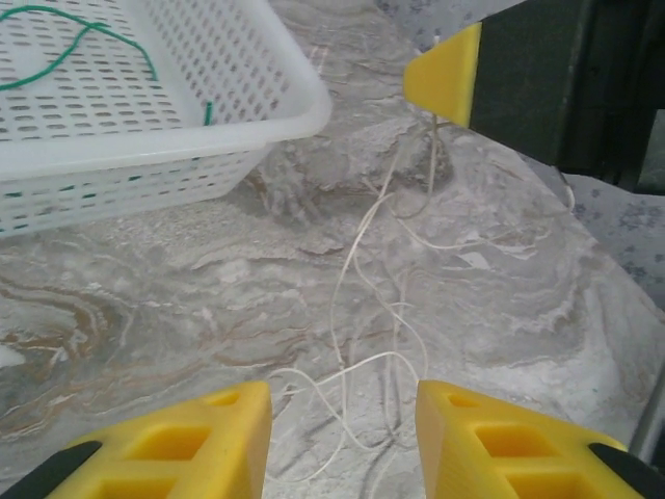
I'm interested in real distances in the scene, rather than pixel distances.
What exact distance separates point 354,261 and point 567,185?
0.394 m

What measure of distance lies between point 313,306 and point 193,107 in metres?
0.186

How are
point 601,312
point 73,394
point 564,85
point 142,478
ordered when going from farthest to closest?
point 601,312 → point 73,394 → point 564,85 → point 142,478

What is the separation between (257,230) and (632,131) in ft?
0.770

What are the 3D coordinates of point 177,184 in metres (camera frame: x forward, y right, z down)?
(0.237, -0.093, -0.038)

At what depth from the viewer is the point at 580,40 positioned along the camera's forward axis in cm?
12.8

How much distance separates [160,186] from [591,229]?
57.9cm

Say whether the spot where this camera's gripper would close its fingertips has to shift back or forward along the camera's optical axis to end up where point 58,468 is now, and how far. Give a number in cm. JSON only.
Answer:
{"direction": "back", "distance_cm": 3.5}

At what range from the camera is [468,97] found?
0.146 m

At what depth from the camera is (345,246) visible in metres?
0.331

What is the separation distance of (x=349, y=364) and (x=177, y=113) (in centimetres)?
23.5

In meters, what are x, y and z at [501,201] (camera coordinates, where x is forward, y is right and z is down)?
(0.469, 0.189, -0.057)

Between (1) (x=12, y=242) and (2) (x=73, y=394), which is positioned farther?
(1) (x=12, y=242)

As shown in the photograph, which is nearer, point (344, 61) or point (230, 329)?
point (230, 329)

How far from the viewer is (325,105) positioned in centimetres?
24.2

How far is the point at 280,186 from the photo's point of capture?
13.25 inches

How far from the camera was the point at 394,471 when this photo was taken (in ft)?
0.811

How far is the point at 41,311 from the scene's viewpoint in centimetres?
21.5

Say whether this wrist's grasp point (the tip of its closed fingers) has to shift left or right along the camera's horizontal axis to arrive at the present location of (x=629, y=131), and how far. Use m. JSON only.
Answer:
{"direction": "right", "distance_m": 0.090}

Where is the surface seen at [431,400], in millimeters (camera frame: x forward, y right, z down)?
(80, 19, 30)

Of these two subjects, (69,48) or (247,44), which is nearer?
(247,44)

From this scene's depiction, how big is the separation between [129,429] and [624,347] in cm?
48.6

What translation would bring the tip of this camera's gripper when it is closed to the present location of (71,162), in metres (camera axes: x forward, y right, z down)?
(0.060, -0.102, -0.068)

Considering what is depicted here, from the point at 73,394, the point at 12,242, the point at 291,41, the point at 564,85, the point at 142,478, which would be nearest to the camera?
the point at 142,478

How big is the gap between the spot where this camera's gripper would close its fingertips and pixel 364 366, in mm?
191

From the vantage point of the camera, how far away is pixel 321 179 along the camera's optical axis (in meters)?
0.362

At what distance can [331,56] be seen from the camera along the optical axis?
1.600 ft
